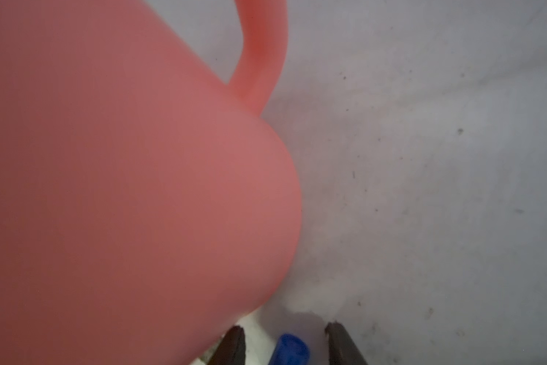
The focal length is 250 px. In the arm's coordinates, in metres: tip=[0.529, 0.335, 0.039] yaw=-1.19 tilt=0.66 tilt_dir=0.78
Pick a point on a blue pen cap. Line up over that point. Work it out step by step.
Blue pen cap: pixel (290, 356)
Spot straight below the gripper: (284, 331)
Gap right in the picture: about 0.004 m
Gap up in the picture: about -0.007 m
Picture right, in the arm's axes = (cos(yaw), sin(yaw)) = (cos(-1.19), sin(-1.19)) = (0.372, -0.928)
Picture up, in the arm's axes = (-sin(yaw), cos(yaw)) = (0.928, 0.372)
Move = gap right * picture right + gap up * picture up = 0.004 * (0.372, -0.928) + (-0.007) * (0.928, 0.372) = (-0.005, -0.006) m
New position = tip + move = (0.529, 0.335) + (-0.005, -0.006) = (0.524, 0.329) m
Distance to move = sqrt((-0.005)^2 + (-0.006)^2) = 0.008 m
Lined up already (within 0.02 m)? 0.008 < 0.02, so yes
